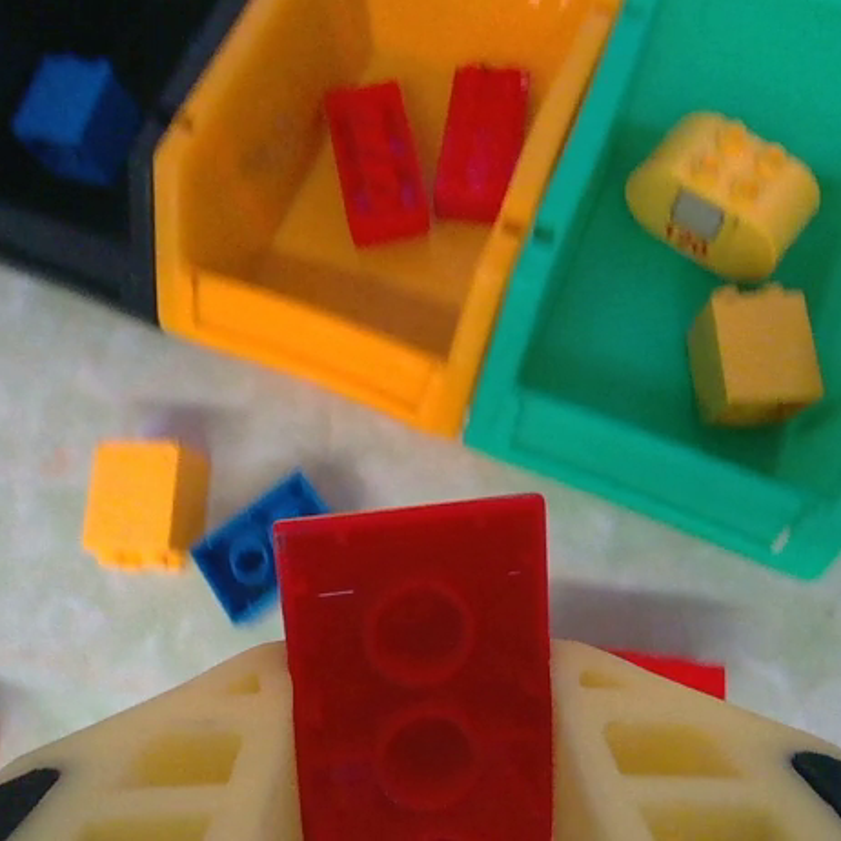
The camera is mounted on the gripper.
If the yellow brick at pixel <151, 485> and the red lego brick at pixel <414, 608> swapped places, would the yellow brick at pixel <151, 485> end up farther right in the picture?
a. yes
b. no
a. yes
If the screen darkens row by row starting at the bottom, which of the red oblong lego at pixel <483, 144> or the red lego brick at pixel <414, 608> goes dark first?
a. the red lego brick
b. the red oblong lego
a. the red lego brick
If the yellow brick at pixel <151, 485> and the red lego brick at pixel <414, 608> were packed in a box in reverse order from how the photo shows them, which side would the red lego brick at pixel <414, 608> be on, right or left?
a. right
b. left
b. left
